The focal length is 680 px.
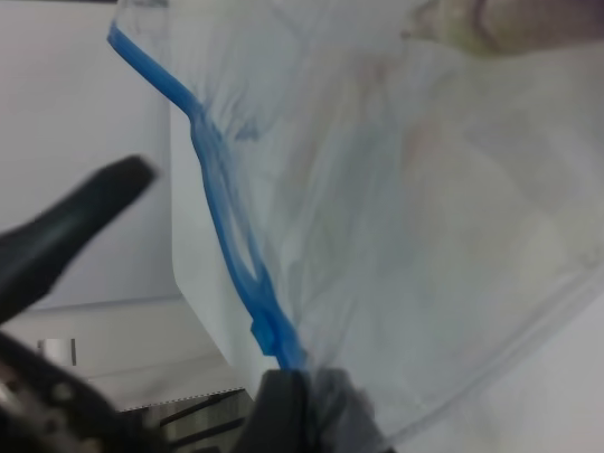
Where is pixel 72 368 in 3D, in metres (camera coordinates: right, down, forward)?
(-0.482, 0.298, 1.422)

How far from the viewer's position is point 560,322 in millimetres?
266

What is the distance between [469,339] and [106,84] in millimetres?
623

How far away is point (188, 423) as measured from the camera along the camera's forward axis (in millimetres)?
1918

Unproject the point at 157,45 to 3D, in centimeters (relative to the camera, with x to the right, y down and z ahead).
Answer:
(-16.7, -20.9, 79.1)

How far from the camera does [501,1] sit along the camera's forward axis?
0.918 feet

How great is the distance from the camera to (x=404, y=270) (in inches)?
13.84

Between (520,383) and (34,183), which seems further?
(34,183)

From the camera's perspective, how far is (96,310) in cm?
138.0

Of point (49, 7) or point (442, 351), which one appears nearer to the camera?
point (442, 351)

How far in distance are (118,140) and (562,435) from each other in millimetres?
680

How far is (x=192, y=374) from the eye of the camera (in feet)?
5.000

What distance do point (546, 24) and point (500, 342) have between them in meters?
0.131

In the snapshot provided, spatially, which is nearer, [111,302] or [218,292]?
[218,292]

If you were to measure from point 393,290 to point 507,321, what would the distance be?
80 millimetres

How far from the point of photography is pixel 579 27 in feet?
0.815

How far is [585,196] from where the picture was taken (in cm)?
25.3
